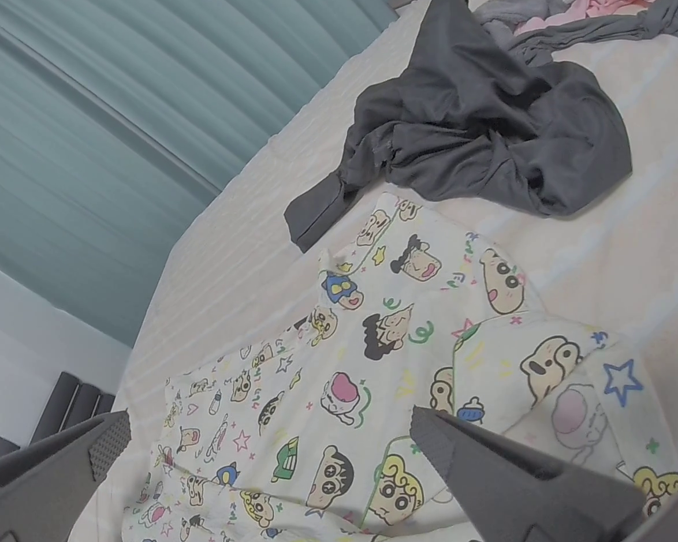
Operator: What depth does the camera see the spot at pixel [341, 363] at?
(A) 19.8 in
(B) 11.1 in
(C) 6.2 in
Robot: B
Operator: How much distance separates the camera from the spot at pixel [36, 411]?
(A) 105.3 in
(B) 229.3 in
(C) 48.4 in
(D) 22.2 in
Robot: C
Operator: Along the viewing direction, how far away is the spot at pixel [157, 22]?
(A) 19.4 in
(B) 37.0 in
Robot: B
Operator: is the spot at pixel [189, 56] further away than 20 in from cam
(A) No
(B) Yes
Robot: B
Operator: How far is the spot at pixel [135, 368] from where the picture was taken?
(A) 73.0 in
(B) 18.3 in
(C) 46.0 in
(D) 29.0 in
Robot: D
